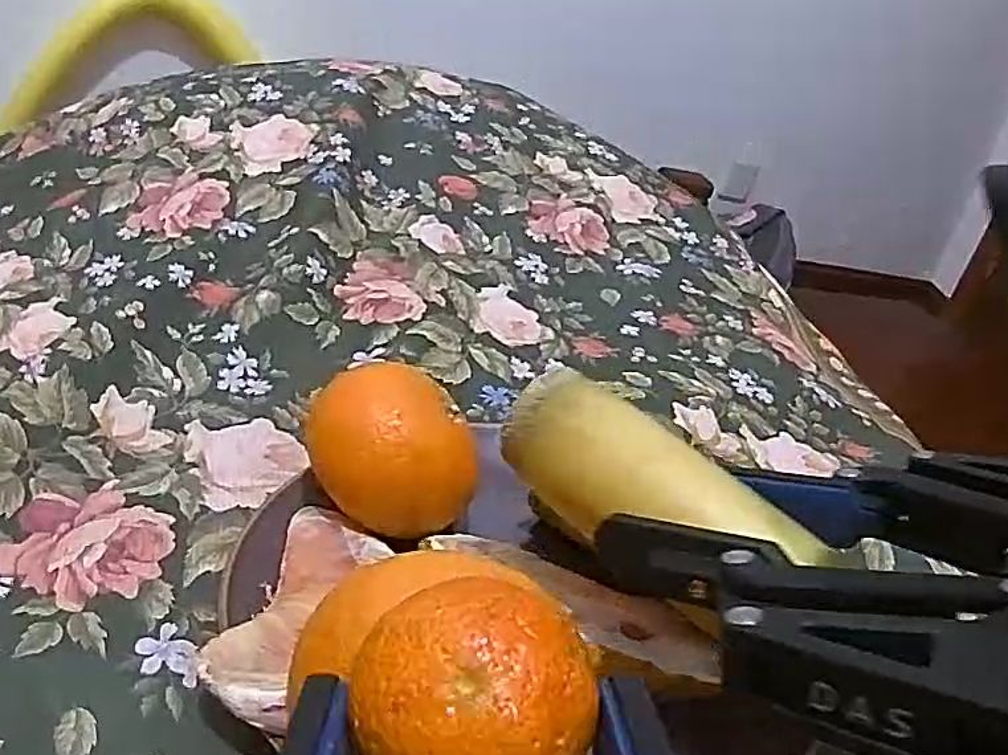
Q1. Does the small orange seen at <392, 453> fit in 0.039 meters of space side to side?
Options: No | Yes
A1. No

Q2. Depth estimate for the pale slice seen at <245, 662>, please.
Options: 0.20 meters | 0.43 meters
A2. 0.20 meters

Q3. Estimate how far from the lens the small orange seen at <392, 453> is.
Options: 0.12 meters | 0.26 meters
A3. 0.26 meters

